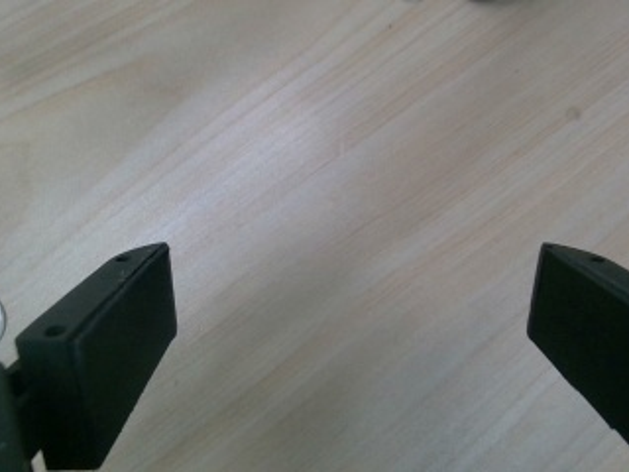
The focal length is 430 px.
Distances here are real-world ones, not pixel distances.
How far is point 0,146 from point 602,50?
22.6 centimetres

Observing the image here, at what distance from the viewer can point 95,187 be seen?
0.14 m

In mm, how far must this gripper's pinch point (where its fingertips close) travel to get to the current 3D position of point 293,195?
43

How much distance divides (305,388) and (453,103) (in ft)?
0.38

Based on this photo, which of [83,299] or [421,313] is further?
[421,313]

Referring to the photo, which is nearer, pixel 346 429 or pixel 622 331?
pixel 622 331

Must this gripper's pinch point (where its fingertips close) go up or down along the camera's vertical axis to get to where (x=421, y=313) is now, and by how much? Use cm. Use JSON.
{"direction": "down", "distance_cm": 1.9}

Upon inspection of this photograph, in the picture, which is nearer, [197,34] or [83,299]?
[83,299]

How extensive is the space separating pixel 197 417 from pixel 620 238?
164 millimetres

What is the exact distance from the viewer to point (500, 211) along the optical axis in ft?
0.51

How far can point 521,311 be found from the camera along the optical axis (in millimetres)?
152

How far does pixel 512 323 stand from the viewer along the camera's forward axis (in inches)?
5.93

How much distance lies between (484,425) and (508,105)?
4.58 inches

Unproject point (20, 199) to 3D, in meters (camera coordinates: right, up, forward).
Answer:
(-0.096, 0.012, 0.137)

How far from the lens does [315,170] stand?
0.491 feet

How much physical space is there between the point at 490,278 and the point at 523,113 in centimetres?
6.5

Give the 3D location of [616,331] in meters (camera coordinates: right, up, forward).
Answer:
(0.051, -0.016, 0.072)

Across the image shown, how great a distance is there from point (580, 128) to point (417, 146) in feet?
0.22

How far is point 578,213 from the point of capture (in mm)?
159

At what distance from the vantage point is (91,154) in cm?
14.2

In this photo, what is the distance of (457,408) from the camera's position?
14.4 centimetres

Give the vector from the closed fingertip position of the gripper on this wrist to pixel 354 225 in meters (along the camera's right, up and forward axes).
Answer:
(0.006, 0.011, 0.035)

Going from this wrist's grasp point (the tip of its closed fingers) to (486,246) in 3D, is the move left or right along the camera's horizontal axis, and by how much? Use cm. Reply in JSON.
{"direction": "right", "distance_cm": 5.3}

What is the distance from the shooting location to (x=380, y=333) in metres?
0.14

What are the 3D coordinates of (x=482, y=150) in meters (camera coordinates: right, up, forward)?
(0.062, 0.032, 0.158)
